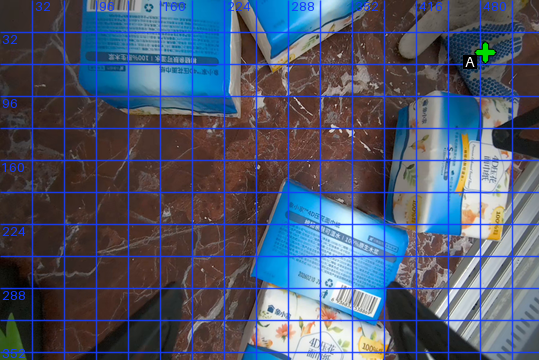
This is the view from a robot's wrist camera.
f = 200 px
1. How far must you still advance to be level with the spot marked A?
8.8 inches
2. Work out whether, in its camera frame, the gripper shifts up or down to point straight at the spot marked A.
up
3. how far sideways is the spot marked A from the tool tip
right by 9.7 inches
